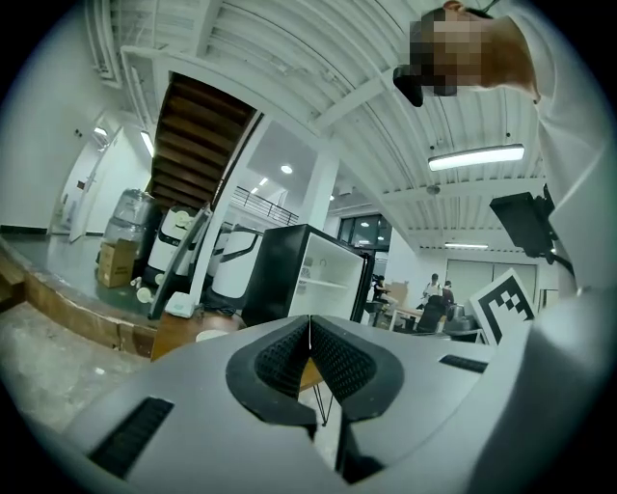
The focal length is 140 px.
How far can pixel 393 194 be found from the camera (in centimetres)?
424.9

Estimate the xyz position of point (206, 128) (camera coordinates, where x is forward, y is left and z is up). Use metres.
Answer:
(2.382, 2.420, 2.723)

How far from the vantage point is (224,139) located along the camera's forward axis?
8.770ft

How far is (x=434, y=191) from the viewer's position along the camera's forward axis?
271.5cm

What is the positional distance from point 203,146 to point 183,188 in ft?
4.40

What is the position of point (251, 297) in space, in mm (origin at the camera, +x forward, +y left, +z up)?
(944, 421, -359)

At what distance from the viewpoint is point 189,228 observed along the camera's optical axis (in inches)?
56.63

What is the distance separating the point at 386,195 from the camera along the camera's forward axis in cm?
442.4

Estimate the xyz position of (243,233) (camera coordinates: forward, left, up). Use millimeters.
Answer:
(2361, 1168, 213)

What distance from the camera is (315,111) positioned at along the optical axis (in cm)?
237.4

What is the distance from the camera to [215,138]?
8.374ft

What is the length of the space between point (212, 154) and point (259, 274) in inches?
146.06

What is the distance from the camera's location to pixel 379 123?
223.0 cm

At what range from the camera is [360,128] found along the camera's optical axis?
2.53 m
